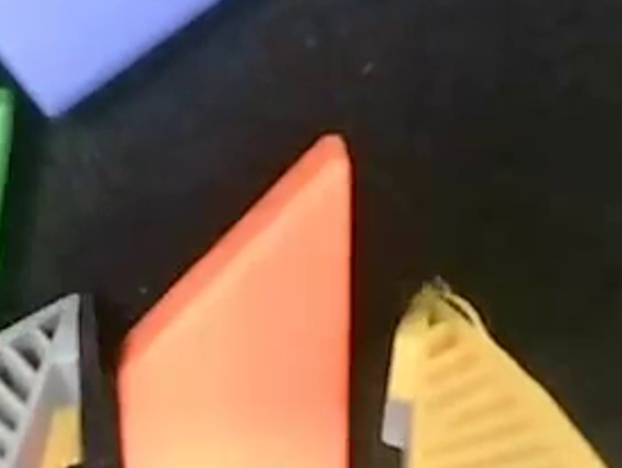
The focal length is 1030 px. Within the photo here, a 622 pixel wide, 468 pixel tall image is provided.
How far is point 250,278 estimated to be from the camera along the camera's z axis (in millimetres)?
108

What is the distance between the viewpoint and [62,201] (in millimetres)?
108

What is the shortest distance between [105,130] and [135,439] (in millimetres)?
34

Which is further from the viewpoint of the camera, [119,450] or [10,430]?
[119,450]

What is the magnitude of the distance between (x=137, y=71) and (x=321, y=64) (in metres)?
0.019

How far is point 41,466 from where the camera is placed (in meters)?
0.101

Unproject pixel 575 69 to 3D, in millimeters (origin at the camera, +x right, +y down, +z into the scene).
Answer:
(27, -17, 111)

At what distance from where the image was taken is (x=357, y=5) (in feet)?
0.342

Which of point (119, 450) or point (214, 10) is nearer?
point (214, 10)

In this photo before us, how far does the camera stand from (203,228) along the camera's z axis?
4.39 inches

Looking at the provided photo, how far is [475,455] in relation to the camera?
0.330 ft

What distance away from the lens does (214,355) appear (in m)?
0.111

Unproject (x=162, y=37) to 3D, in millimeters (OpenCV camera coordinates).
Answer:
(-14, -18, 95)

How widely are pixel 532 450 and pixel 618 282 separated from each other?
0.095ft

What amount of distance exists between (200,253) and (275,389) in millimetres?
17

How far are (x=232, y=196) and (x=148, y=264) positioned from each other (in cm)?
1.2

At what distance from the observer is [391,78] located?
4.25 inches

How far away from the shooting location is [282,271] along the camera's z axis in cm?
10.8

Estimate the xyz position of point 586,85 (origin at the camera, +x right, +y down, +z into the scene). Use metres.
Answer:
(0.028, -0.015, 0.112)
